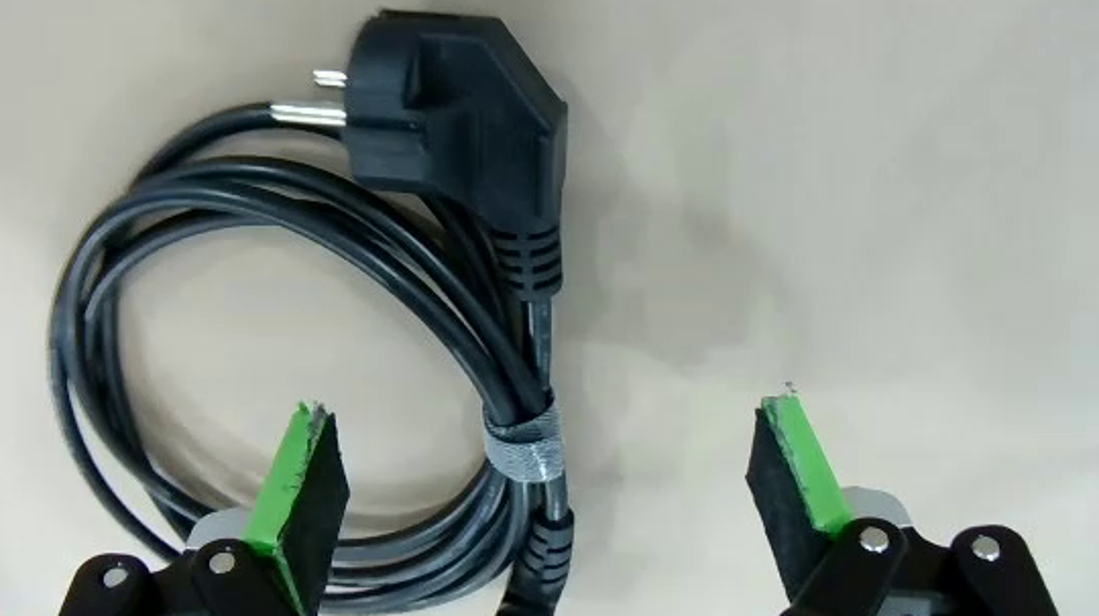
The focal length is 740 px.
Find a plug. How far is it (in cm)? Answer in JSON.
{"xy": [452, 114], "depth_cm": 12.6}
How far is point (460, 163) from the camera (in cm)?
13.2
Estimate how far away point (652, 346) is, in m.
0.17
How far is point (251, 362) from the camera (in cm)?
18.4
